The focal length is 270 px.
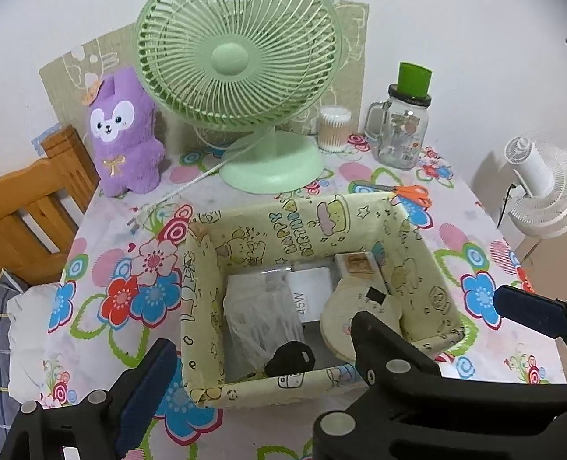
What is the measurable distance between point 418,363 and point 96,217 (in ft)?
1.61

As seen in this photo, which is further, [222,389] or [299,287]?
[299,287]

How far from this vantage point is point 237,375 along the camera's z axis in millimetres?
211

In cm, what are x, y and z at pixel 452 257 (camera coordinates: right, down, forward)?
(22.8, 2.9, 31.2)

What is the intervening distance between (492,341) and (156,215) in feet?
1.62

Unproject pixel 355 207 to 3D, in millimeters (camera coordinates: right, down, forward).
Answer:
(68, -22, 250)

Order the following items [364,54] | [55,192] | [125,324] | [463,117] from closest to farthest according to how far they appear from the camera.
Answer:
[125,324]
[364,54]
[55,192]
[463,117]

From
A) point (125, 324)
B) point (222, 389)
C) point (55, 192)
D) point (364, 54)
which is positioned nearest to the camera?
point (222, 389)

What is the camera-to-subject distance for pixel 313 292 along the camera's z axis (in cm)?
24.7

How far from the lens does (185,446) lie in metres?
0.17

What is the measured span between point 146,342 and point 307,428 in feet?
0.62

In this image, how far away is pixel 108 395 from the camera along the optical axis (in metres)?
0.06

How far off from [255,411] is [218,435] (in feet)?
0.14

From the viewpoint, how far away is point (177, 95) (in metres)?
0.25

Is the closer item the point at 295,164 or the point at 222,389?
the point at 222,389

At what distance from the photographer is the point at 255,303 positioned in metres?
0.23

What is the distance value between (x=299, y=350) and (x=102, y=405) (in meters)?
0.16

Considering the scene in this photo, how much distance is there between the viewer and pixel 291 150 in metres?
0.44

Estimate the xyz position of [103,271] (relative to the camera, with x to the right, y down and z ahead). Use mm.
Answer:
(-249, 49, 311)

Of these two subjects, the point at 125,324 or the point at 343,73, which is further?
the point at 343,73

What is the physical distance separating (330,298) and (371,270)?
0.07 metres

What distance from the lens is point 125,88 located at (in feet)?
1.11

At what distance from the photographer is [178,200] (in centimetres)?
39.8
